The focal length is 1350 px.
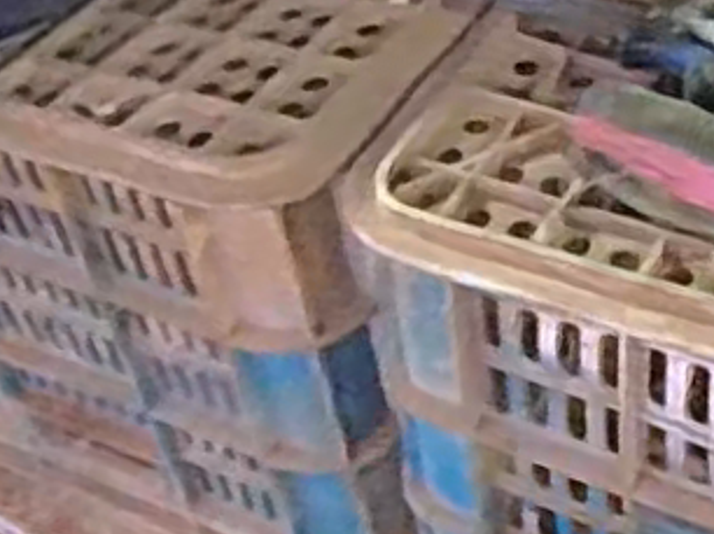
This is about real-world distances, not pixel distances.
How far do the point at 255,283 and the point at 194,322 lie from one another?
4.9cm

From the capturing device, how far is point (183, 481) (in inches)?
28.22

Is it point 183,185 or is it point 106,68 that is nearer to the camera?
point 183,185

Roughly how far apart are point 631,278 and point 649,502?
0.104m

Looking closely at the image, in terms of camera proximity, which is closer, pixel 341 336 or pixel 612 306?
pixel 612 306

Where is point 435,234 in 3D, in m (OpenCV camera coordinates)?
(0.027, -0.011, 0.474)

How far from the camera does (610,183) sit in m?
0.460

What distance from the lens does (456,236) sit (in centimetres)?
47.1

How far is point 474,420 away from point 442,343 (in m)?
0.034

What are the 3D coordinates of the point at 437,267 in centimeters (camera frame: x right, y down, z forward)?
(2.8, 0.0, 47.2)

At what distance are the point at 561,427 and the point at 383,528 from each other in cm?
18.9

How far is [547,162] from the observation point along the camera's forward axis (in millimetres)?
498

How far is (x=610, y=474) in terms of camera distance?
50.2 centimetres

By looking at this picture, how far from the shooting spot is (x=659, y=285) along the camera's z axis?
43.9 centimetres

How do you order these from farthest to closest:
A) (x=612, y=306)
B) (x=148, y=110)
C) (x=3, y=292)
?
(x=3, y=292), (x=148, y=110), (x=612, y=306)

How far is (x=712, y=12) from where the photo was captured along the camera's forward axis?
1.609 feet

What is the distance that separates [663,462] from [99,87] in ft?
0.913

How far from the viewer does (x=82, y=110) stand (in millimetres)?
568

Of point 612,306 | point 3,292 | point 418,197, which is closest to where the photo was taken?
point 612,306

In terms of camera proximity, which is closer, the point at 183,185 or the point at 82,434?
the point at 183,185

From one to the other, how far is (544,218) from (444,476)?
155mm

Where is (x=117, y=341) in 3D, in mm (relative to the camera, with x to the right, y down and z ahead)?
(-111, 34, 656)

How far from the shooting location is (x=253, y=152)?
532 millimetres
